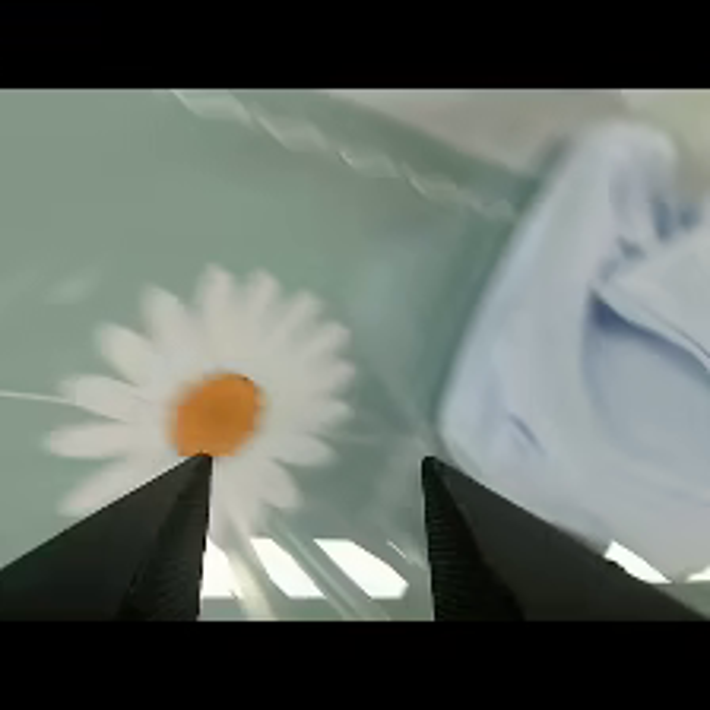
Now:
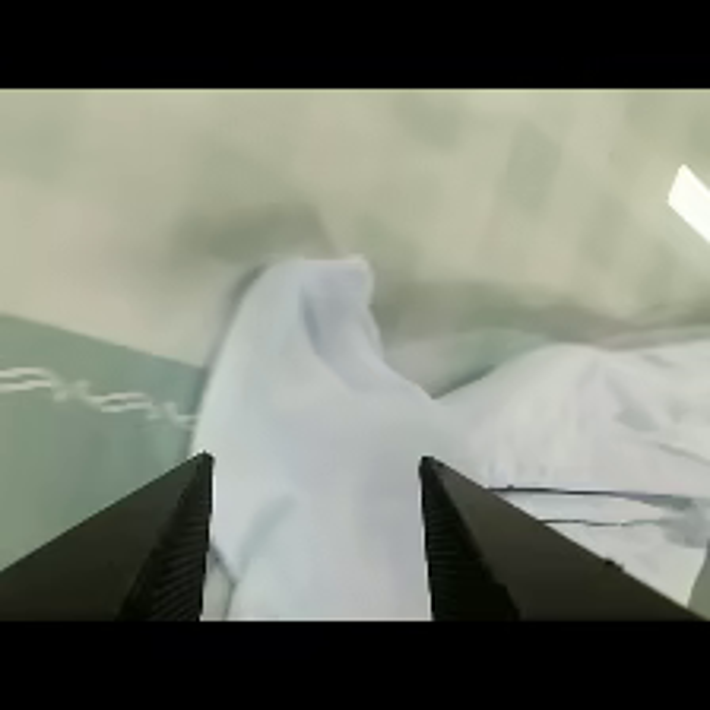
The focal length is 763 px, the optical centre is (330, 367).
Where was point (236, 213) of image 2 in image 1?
out of view
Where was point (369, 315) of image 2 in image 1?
out of view
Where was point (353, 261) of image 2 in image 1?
out of view
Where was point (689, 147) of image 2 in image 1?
out of view
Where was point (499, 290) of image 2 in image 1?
out of view
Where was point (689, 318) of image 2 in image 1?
out of view
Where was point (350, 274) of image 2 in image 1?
out of view
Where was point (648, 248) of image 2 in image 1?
out of view
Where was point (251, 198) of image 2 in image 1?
out of view
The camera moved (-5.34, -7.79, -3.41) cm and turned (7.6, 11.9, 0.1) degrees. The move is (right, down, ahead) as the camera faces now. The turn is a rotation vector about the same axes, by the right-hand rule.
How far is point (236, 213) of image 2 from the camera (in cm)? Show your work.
In image 1: out of view, so can't triangulate
Depth ~ 27.4 cm
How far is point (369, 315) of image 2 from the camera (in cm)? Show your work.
In image 1: out of view, so can't triangulate
Depth ~ 32.8 cm
